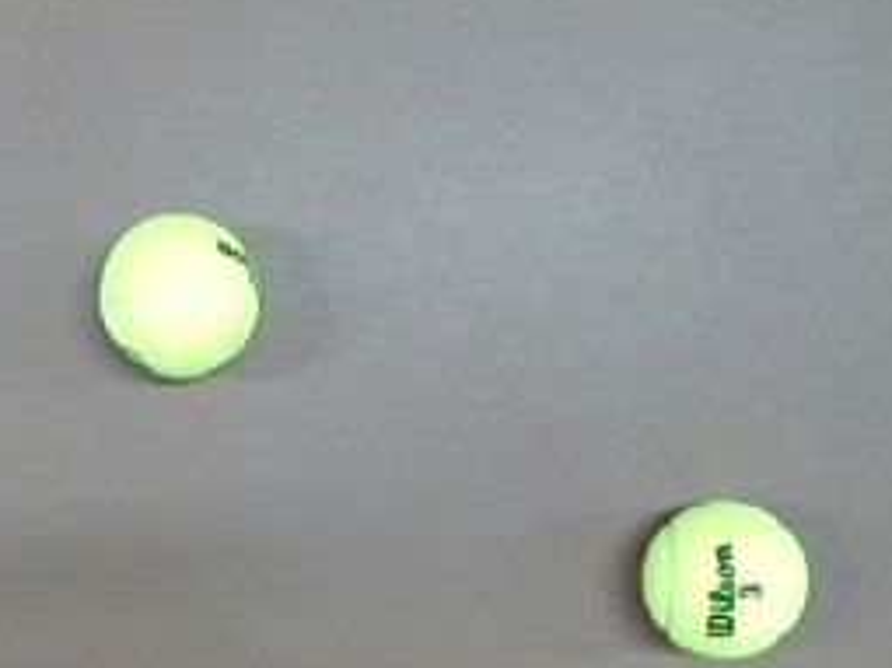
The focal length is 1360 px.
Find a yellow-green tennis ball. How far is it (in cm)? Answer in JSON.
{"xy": [180, 292], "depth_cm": 54.8}
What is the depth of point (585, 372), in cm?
60.9
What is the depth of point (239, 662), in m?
0.633
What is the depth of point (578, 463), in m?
0.615
